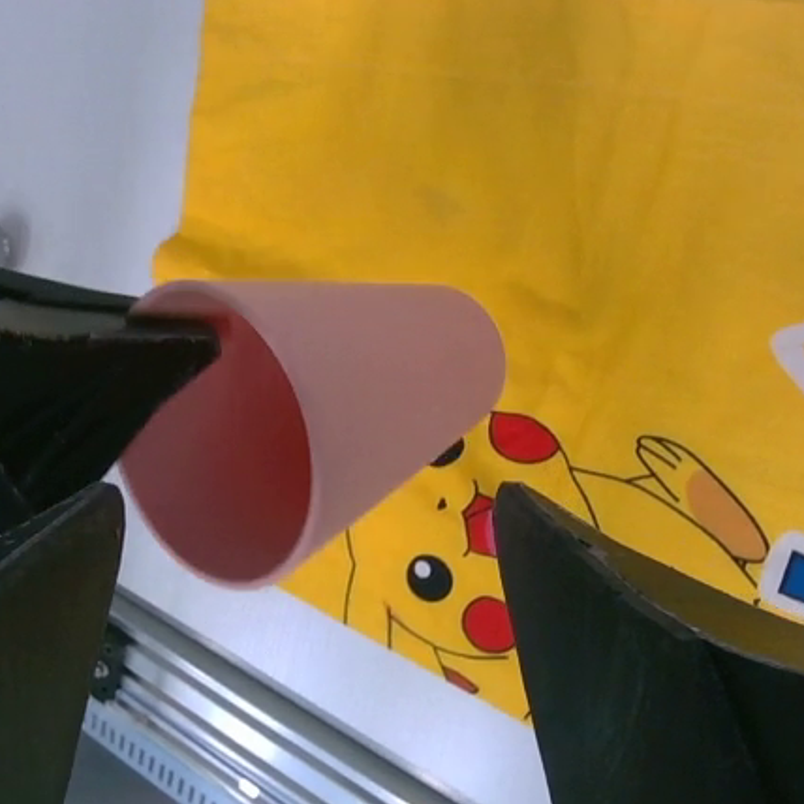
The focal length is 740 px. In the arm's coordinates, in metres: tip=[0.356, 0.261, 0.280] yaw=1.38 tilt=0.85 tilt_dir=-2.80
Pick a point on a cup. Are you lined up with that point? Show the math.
Cup: at (363, 386)
Spot straight below the gripper: (511, 386)
Error right in the picture ≈ -0.013 m
Error up in the picture ≈ 0.013 m
Picture right, in the arm's axes = (cos(yaw), sin(yaw)) = (cos(1.38), sin(1.38)) = (0.190, 0.982)
Picture up, in the arm's axes = (-sin(yaw), cos(yaw)) = (-0.982, 0.190)
Move = error right × picture right + error up × picture up = -0.013 × (0.190, 0.982) + 0.013 × (-0.982, 0.190) = (-0.015, -0.010) m
Target = tip + move = (0.356, 0.261) + (-0.015, -0.010) = (0.341, 0.251) m
Length of the move = √((-0.015)² + (-0.010)²) = 0.018 m
Lined up (within 0.02 m)? 0.018 < 0.02, so yes
